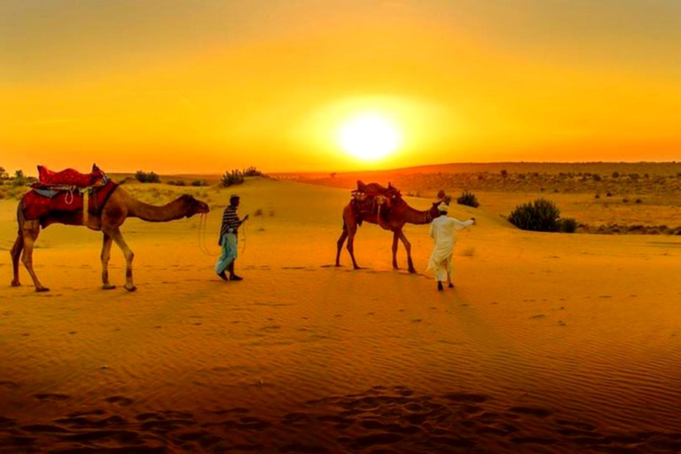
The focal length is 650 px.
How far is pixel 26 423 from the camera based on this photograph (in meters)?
6.06

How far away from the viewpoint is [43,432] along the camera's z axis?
19.2ft

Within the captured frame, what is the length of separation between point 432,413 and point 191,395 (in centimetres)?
253

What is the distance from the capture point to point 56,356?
8.25 metres

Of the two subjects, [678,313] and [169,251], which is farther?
[169,251]

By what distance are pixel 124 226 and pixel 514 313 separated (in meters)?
22.7

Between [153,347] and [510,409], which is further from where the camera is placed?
[153,347]

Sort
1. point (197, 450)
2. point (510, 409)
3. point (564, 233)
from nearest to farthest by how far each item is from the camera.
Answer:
point (197, 450) → point (510, 409) → point (564, 233)

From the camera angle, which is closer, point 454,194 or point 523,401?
point 523,401

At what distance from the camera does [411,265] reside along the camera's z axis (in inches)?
621

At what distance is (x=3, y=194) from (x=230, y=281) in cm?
2957

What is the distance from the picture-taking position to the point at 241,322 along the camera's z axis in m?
10.2

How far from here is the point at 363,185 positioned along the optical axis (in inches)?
651

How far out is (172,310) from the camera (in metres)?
11.0

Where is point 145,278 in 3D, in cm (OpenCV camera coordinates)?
(-441, 118, 1470)

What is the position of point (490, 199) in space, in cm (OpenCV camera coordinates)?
(1266, -228, 5462)

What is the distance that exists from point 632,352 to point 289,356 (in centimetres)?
451

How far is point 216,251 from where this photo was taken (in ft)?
71.5

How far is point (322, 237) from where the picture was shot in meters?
26.0

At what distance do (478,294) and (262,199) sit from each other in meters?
25.2

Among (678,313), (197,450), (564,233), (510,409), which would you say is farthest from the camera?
(564,233)

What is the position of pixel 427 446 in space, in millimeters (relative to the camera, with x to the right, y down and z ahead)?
(753, 1892, 5590)

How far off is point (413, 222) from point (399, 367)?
8344 mm
